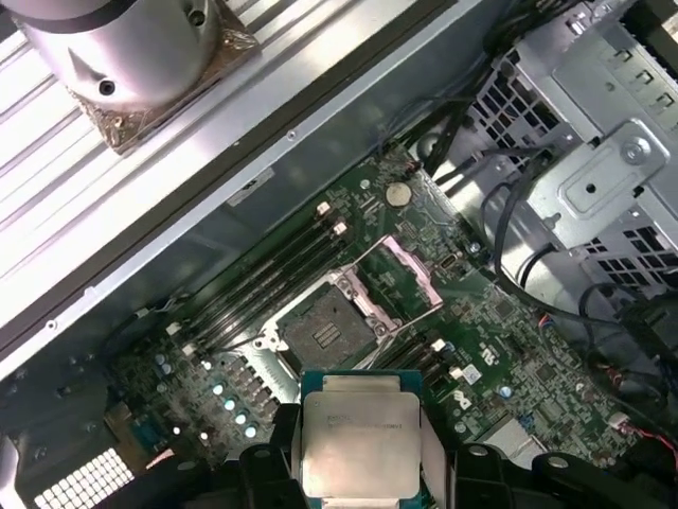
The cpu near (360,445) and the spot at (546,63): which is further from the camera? Probably the spot at (546,63).
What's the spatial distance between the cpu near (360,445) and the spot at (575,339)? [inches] 10.3 in
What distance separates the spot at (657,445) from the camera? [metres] It's roughly 0.304 m from the lens.
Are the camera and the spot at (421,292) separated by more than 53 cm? No.
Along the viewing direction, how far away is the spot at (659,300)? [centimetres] About 26.9 cm.
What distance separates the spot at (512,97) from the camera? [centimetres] 28.9 cm or so.
